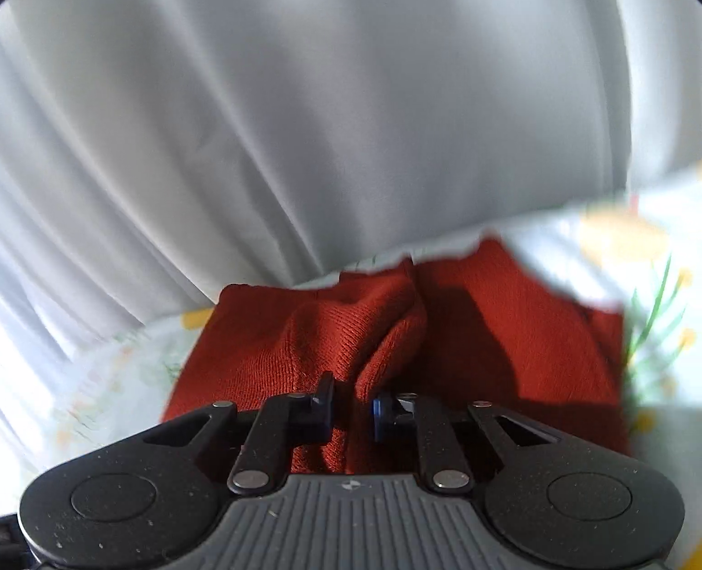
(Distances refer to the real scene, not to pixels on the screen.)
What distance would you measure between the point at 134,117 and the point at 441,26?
27.6 centimetres

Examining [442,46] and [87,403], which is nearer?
[442,46]

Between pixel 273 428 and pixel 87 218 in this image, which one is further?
pixel 87 218

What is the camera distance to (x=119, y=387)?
1.298 ft

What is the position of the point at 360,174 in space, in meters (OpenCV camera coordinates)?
(0.009, -0.100, 0.298)

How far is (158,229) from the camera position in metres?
0.309

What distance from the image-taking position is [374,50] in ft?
0.697

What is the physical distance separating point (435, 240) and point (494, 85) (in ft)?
0.529

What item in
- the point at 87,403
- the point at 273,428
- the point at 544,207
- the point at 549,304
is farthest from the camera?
the point at 87,403

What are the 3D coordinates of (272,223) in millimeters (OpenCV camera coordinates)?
(-81, -64, 346)

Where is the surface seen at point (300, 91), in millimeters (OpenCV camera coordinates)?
(-40, -156, 243)

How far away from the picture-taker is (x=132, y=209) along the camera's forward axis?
0.289 metres

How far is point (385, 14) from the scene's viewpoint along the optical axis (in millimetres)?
189

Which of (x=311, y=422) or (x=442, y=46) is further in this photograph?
(x=442, y=46)

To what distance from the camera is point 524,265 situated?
21.1 cm

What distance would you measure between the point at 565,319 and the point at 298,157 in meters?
0.247

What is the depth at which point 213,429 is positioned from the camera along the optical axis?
0.071 meters

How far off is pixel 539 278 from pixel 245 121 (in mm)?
261

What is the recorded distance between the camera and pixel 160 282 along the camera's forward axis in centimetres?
41.5

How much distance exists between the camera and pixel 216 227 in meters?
0.347

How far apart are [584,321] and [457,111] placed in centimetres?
18.5

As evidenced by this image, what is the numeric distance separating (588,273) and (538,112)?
142 mm

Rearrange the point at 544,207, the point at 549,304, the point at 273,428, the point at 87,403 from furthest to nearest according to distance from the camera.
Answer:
the point at 87,403 → the point at 544,207 → the point at 549,304 → the point at 273,428
